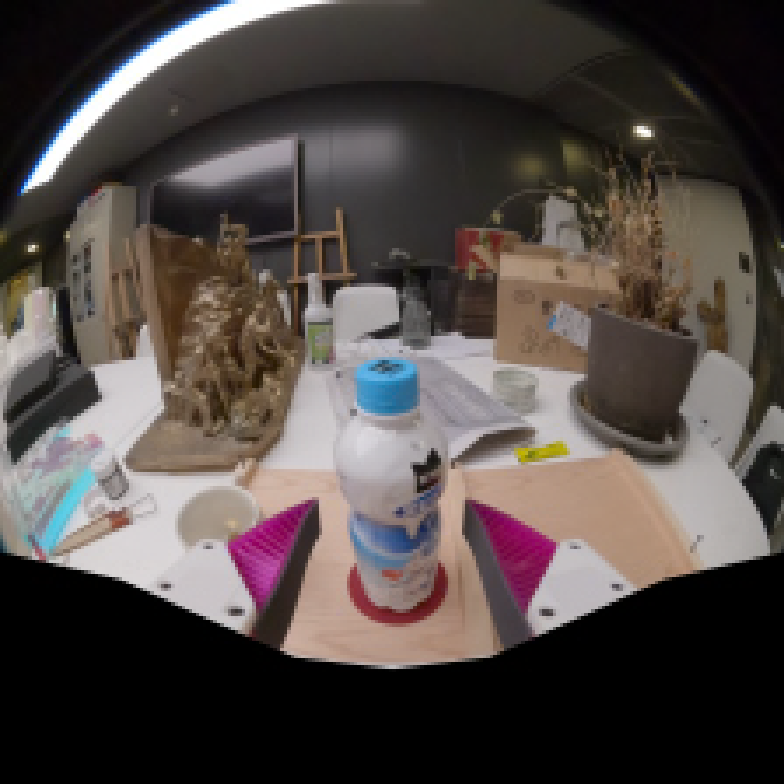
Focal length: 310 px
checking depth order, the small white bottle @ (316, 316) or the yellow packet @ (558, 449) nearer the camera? The yellow packet.
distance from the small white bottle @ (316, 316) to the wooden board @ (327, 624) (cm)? Roughly 60.9 cm.
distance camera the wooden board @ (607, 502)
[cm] Roughly 29.7 cm.
